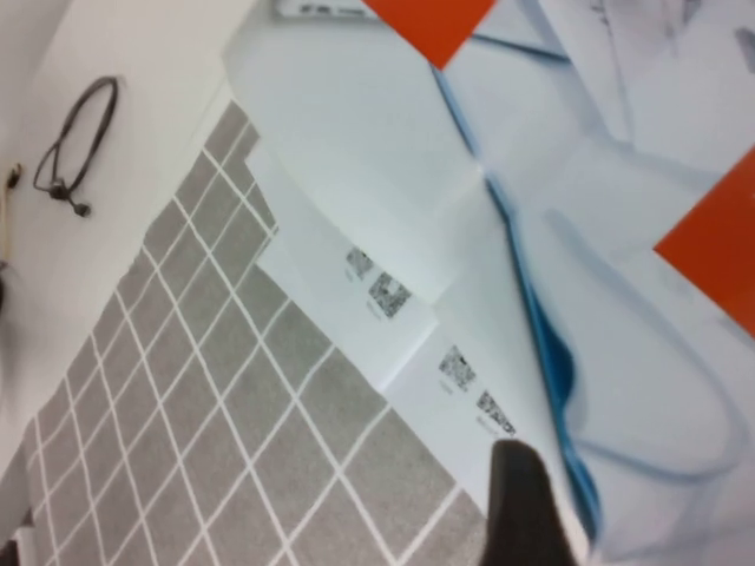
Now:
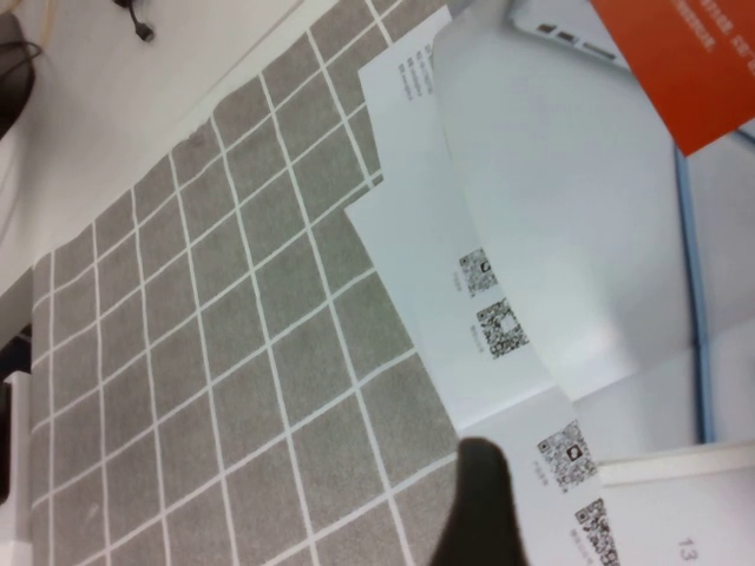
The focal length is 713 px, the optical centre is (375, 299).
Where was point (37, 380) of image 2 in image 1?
[39, 528]
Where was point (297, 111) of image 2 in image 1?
[207, 210]
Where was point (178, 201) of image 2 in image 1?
[129, 323]
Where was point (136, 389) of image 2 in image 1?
[121, 495]
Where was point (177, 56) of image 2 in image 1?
[110, 215]
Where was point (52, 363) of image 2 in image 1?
[49, 507]
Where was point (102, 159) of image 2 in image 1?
[65, 323]
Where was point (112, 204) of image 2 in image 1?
[78, 353]
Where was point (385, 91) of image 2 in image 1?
[267, 163]
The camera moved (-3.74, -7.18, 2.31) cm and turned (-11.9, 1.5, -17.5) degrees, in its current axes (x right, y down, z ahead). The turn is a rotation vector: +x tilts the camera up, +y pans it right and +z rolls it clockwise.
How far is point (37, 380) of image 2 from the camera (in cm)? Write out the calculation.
Same point in image 1: (39, 528)
Lens distortion: small
With the camera's turn undone = (39, 528) rotated by (11.9, -1.5, 17.5) degrees = (-4, 266)
Disparity in y = 266 - 380 = -114 px
Pixels from centre = 266 - 299 = -33 px
Depth = (focal length × move down - pixels from centre × move ahead) / disparity = (713 × (-7.18) - (-33) × 2.31) / (-114) = (-5119.34 - (-76.23)) / (-114) = -5043.11 / (-114) = 44.2 cm
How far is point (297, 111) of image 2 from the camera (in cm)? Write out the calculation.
Same point in image 1: (207, 210)
Lens distortion: small
With the camera's turn undone = (207, 210) rotated by (11.9, -1.5, 17.5) degrees = (237, 1)
Disparity in y = 1 - 111 = -110 px
Pixels from centre = 1 - 299 = -298 px
Depth = (focal length × move down - pixels from centre × move ahead) / disparity = (713 × (-7.18) - (-298) × 2.31) / (-110) = (-5119.34 - (-688.38)) / (-110) = -4430.96 / (-110) = 40.3 cm
